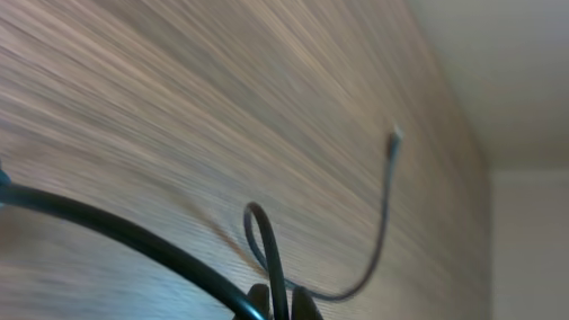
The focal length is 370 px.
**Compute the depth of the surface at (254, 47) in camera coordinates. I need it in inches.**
It's roughly 7.6 inches from the lens.

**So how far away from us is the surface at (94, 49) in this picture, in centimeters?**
Roughly 12.8 centimeters from the viewpoint.

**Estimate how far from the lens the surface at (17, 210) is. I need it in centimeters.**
I'd estimate 10.5 centimeters.

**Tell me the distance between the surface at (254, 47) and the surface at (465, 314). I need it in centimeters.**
Looks like 47.4 centimeters.

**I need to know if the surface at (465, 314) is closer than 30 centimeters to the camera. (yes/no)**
no

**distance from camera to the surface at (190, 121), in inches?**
Roughly 6.2 inches.

